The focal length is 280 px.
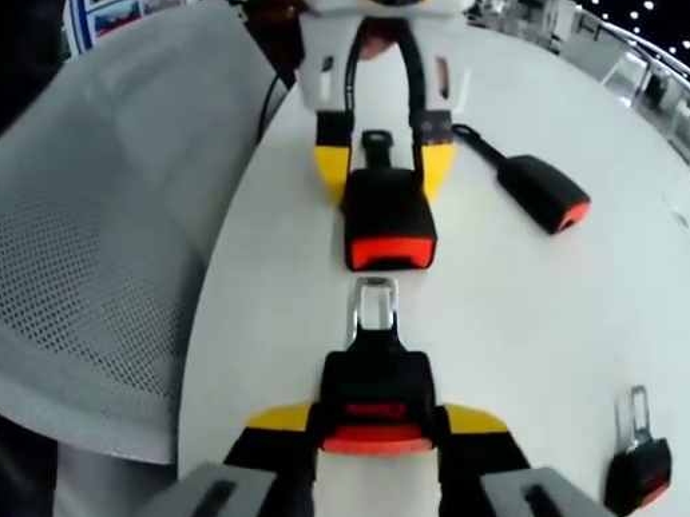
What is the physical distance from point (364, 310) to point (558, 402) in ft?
0.407

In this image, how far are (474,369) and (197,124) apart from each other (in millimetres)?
273

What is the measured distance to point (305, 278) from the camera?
0.539 ft

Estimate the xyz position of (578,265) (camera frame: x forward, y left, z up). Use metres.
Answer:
(0.158, -0.173, -0.001)

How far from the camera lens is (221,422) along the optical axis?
11.7cm

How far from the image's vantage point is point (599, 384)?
0.107 meters

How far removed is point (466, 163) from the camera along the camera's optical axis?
8.89 inches

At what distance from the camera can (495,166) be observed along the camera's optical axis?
0.223 metres

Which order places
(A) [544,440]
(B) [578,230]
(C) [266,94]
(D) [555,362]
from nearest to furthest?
(A) [544,440]
(D) [555,362]
(B) [578,230]
(C) [266,94]

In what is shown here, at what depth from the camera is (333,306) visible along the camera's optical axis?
0.500ft

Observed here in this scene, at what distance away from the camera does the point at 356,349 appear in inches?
4.85

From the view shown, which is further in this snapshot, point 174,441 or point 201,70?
point 201,70

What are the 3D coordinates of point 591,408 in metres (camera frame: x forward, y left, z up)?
(0.100, -0.144, -0.085)

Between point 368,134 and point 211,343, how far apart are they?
0.704 feet

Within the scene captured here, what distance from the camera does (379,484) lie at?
9.7 centimetres

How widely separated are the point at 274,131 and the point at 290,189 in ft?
0.350

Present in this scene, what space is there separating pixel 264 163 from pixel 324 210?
0.291ft

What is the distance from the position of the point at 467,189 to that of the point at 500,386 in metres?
0.150

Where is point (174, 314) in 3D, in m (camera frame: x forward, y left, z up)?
(0.160, 0.113, -0.034)

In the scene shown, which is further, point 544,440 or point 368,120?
point 368,120

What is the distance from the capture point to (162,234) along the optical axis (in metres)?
0.163

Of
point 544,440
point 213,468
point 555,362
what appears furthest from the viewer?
point 555,362

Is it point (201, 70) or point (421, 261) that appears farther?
point (201, 70)
